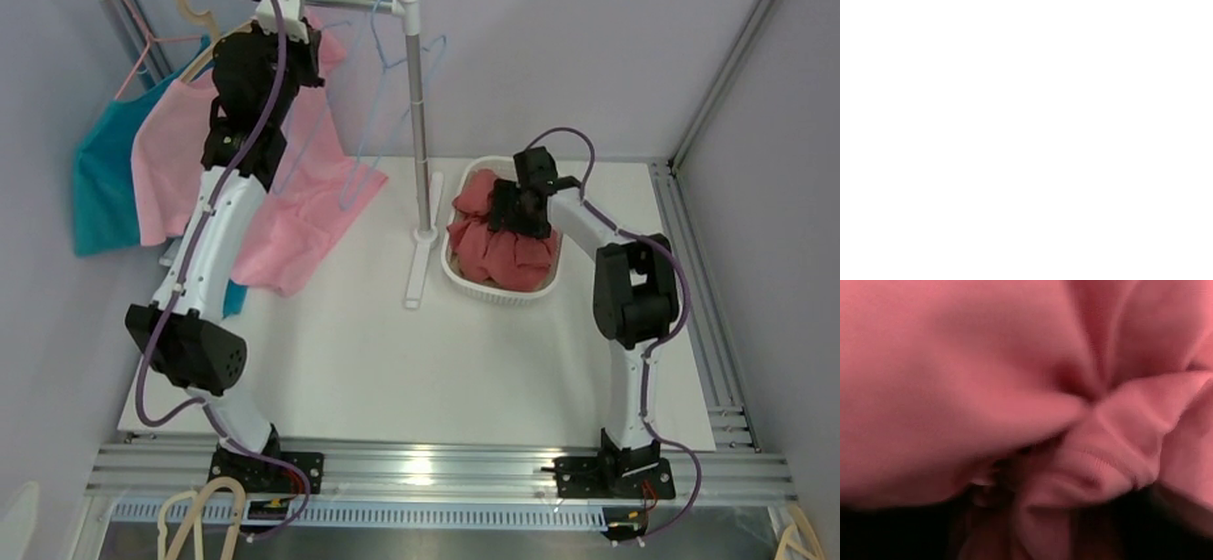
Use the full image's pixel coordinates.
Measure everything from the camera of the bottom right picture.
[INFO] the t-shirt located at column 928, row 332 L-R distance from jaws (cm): left by 2.4
